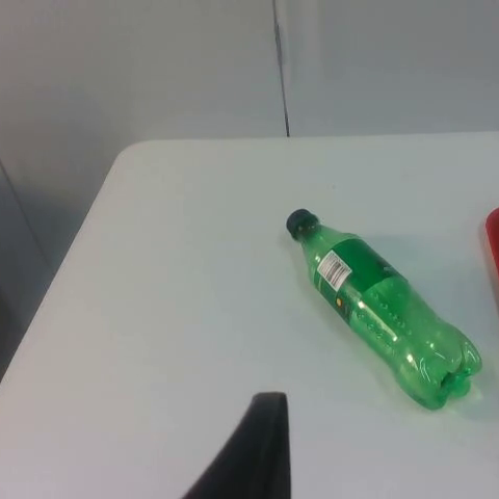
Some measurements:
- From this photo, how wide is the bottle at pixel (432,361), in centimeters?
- Around 5.9 centimeters, I'd say.
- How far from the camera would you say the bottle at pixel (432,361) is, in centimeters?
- That's 47.4 centimeters.
